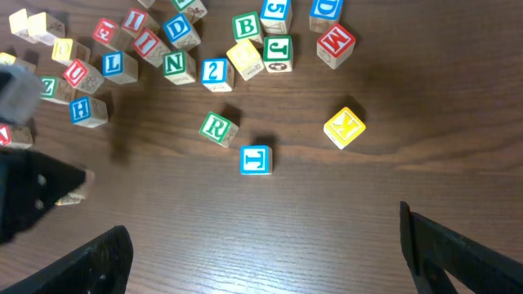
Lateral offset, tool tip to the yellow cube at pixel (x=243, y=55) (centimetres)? About 1.9cm to the left, I think.
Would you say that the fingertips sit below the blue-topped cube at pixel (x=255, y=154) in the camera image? Yes.
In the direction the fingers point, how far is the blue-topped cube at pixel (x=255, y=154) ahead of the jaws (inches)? About 7.1in, forward only.
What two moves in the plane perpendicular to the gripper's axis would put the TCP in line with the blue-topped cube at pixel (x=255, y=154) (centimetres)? Move the gripper 0.5cm to the left and 5.5cm down.
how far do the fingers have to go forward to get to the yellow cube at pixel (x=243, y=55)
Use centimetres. 24.4cm in the pointing direction.
